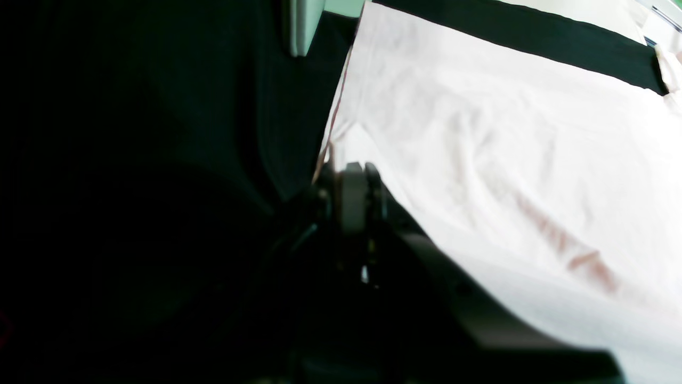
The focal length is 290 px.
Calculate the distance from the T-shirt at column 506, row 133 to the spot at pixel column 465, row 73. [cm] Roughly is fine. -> about 10cm
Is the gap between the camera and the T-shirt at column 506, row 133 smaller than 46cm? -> yes
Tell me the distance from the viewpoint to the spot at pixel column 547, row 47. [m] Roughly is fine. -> about 0.41m
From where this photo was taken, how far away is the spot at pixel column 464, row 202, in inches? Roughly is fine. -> about 11in
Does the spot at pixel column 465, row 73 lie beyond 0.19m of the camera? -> yes
